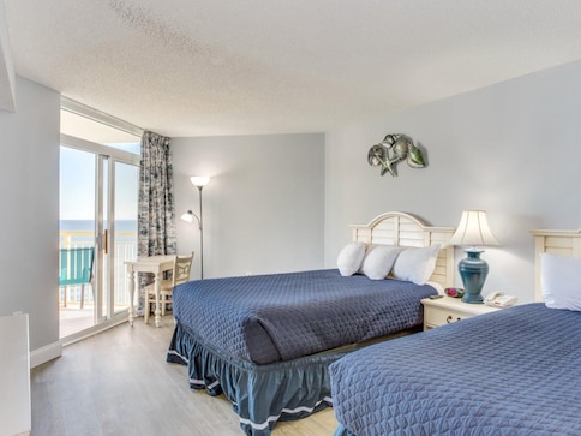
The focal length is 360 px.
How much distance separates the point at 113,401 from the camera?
269cm

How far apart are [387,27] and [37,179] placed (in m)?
3.17

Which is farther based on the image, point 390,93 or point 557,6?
point 390,93

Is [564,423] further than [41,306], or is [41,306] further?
[41,306]

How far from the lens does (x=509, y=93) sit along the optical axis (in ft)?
9.38

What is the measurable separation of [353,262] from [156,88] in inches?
95.6

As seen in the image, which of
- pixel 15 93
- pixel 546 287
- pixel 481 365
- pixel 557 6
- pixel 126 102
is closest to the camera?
pixel 481 365

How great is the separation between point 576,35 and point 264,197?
382 cm

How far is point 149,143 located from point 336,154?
249 cm

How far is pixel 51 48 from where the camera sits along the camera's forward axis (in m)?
2.64

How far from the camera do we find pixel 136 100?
3720mm

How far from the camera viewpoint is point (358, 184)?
444cm

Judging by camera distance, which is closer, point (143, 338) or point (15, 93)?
point (15, 93)

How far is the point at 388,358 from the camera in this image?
1.44 meters

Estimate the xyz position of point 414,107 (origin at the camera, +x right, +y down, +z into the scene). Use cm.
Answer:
(132, -116, 372)

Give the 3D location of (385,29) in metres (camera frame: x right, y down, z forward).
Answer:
(0.59, -1.15, 2.16)

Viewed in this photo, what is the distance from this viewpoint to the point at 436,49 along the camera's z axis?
2408 millimetres

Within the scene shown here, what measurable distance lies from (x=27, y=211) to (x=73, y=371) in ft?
4.59

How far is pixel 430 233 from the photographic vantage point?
3.48m

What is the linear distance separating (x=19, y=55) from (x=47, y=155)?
98cm

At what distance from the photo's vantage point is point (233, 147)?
5.26 m

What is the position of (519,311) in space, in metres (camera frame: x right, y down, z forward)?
(1.39, 0.57, 2.09)

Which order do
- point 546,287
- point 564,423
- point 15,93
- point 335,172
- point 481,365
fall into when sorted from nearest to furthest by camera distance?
1. point 564,423
2. point 481,365
3. point 546,287
4. point 15,93
5. point 335,172
